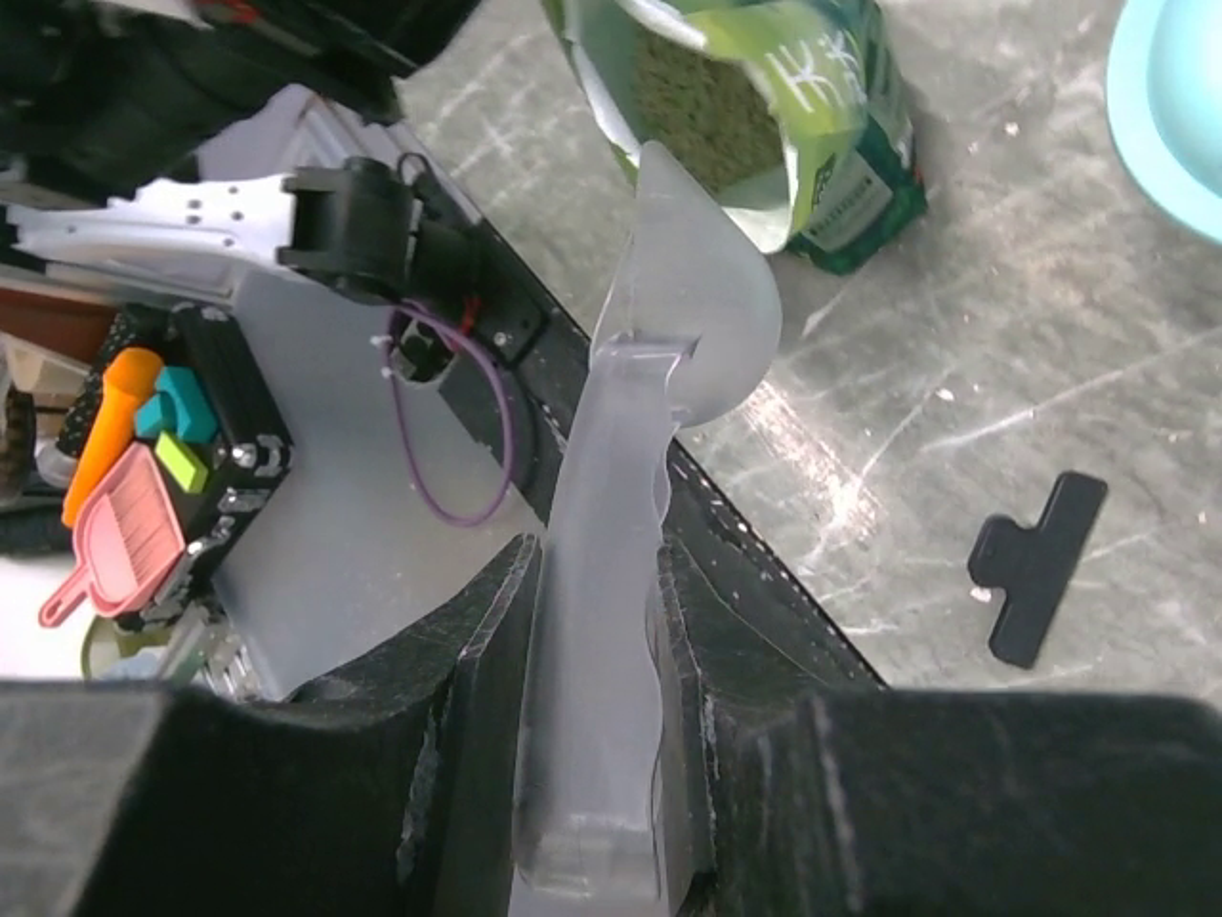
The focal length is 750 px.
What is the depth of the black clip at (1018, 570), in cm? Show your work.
Real size ≈ 9.0 cm
Endpoints: (989, 641), (1058, 477)
Apparent size = √((1058 - 989)² + (641 - 477)²) = 178 px
Depth = focal length · real size / apparent size = 750 · 9.0 / 178 = 37.9 cm
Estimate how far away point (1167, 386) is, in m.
0.350
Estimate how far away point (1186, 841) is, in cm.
3.0
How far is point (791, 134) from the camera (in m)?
0.261
